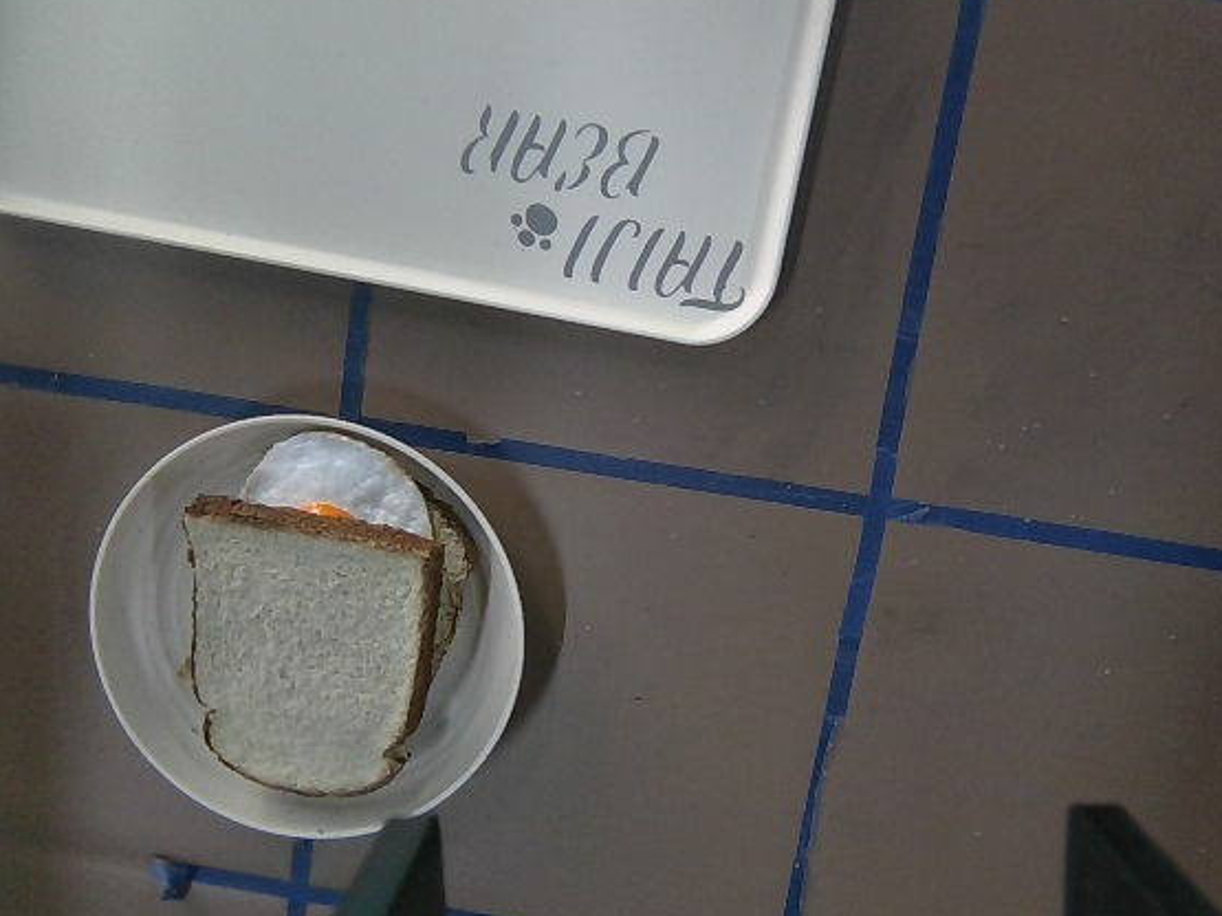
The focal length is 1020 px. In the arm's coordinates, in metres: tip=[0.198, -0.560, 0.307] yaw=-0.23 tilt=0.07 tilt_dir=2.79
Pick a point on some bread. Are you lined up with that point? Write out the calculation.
Bread: at (322, 615)
Where the gripper would land: (747, 532)
Offset right in the picture ≈ -0.183 m
Offset up in the picture ≈ -0.030 m
Picture right, in the arm's axes = (cos(yaw), sin(yaw)) = (cos(-0.23), sin(-0.23)) = (0.974, -0.228)
Picture up, in the arm's axes = (-sin(yaw), cos(yaw)) = (0.228, 0.974)
Move = offset right × picture right + offset up × picture up = -0.183 × (0.974, -0.228) + (-0.030) × (0.228, 0.974) = (-0.185, 0.013) m
Goal = tip + move = (0.198, -0.560) + (-0.185, 0.013) = (0.013, -0.547) m
Length of the move = √((-0.185)² + 0.013²) = 0.185 m
Lined up (within 0.02 m)? 0.185 ≥ 0.02, so no
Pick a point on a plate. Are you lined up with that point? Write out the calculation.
Plate: at (142, 584)
Where the gripper would land: (747, 532)
Offset right in the picture ≈ -0.281 m
Offset up in the picture ≈ -0.022 m
Picture right, in the arm's axes = (cos(yaw), sin(yaw)) = (cos(-0.23), sin(-0.23)) = (0.974, -0.228)
Picture up, in the arm's axes = (-sin(yaw), cos(yaw)) = (0.228, 0.974)
Move = offset right × picture right + offset up × picture up = -0.281 × (0.974, -0.228) + (-0.022) × (0.228, 0.974) = (-0.279, 0.043) m
Goal = tip + move = (0.198, -0.560) + (-0.279, 0.043) = (-0.081, -0.517) m
Length of the move = √((-0.279)² + 0.043²) = 0.282 m
Lined up (within 0.02 m)? 0.282 ≥ 0.02, so no
